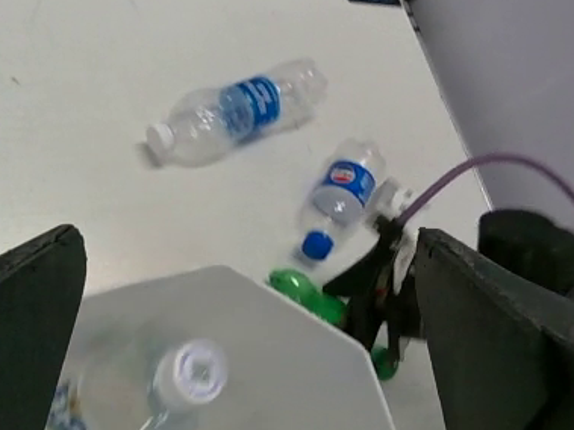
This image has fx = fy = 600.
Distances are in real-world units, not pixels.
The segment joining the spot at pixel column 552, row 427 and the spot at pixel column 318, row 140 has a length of 65.6 centimetres.
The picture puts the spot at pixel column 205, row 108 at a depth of 60.1 centimetres.
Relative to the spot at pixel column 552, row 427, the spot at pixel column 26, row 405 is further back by 3.5 centimetres.
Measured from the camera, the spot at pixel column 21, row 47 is 57.4 centimetres away.
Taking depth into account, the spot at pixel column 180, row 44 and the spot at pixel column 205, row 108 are 12.1 centimetres apart.
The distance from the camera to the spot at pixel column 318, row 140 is 72.6 centimetres.
